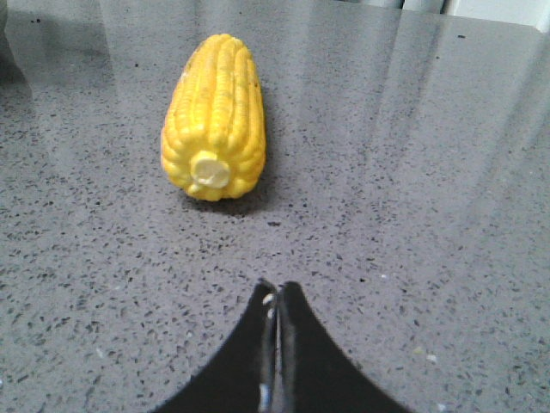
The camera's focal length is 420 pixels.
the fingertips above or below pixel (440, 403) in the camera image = Above
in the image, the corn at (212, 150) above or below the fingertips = Above
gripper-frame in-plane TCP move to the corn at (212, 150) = Left: 2.8 cm and up: 2.6 cm
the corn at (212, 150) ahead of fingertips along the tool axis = 8.1 cm
